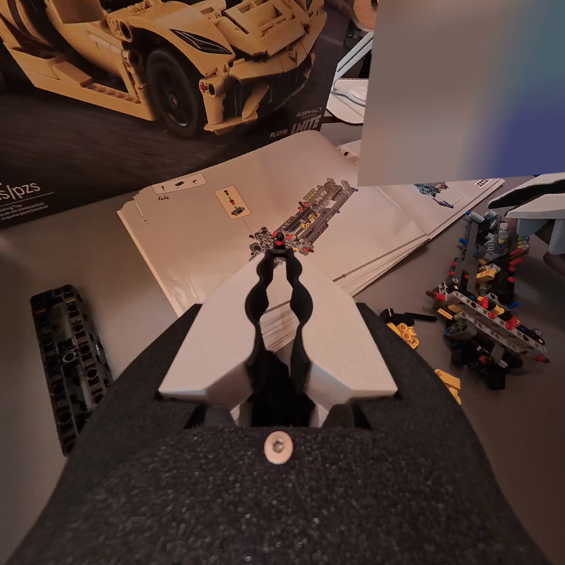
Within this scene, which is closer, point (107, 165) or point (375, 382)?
point (375, 382)

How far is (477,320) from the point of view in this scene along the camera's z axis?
0.210 metres

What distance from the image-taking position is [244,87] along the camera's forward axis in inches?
9.35

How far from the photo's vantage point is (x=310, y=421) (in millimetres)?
159

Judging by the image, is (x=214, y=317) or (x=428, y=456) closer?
(x=428, y=456)

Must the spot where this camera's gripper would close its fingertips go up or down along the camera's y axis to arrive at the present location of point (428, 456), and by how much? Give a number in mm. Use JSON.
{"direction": "down", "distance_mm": 52}

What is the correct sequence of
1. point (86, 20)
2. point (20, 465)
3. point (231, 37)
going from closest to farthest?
point (20, 465)
point (86, 20)
point (231, 37)

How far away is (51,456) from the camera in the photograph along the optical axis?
5.06 inches

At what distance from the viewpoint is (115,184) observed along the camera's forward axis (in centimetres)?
22.3

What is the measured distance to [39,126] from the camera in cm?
16.4

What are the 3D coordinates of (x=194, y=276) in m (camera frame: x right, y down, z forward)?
(-0.075, -0.005, 0.202)

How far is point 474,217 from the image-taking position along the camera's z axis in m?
0.301

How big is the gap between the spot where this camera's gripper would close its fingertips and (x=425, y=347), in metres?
0.154

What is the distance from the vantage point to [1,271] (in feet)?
0.574

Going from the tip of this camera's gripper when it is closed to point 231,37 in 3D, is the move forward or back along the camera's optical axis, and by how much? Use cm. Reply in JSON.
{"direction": "forward", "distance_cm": 4.9}

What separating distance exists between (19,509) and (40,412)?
43 millimetres

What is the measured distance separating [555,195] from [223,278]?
281mm

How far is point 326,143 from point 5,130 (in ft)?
0.935

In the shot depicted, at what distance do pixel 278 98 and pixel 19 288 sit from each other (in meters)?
0.302

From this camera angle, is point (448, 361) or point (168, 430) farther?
point (448, 361)

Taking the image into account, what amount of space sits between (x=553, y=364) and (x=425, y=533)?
29.4cm

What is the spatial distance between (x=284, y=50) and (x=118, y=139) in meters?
0.183

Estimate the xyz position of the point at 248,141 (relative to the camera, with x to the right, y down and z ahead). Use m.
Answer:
(-0.041, -0.170, 0.287)

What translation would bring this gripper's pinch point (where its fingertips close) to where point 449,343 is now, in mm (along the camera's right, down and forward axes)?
(150, 70, 61)

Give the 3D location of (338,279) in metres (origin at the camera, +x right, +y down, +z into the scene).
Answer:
(0.053, -0.003, 0.226)

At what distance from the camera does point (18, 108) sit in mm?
152

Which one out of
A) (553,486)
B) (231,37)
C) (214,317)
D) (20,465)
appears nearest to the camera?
(214,317)
